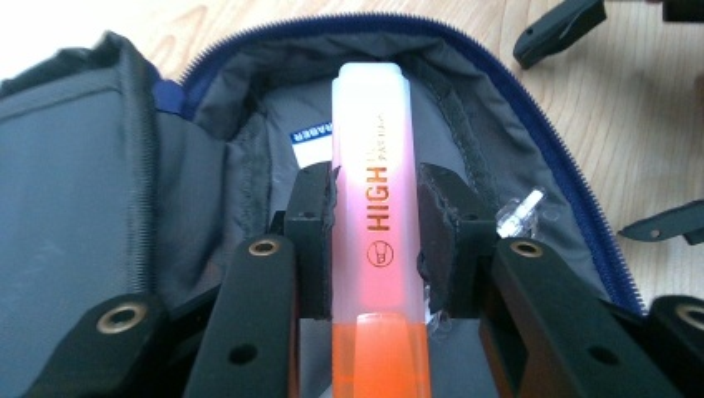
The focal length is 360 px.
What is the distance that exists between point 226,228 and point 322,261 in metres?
0.077

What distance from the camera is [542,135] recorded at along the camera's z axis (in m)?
0.137

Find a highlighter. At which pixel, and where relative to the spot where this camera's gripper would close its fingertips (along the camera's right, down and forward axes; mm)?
(377, 216), offset (-3, 3, -14)

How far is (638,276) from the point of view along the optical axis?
0.502ft

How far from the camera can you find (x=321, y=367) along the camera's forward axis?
0.377 ft

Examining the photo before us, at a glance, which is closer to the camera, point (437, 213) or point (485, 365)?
point (437, 213)

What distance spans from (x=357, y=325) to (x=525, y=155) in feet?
0.329

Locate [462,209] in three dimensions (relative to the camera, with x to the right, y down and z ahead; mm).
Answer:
(24, 2, 80)

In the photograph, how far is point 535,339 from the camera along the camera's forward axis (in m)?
0.055

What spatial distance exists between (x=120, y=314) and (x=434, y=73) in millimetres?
145

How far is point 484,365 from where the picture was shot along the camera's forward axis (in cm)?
12.8

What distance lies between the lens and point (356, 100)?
11.6 cm

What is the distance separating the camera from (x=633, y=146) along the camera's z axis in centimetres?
17.7

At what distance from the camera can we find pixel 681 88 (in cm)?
19.1

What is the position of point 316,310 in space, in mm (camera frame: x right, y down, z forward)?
(-8, 25, 82)

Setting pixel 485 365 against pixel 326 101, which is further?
pixel 326 101

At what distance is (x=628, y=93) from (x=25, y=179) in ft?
0.886

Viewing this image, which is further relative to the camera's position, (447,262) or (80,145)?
(80,145)
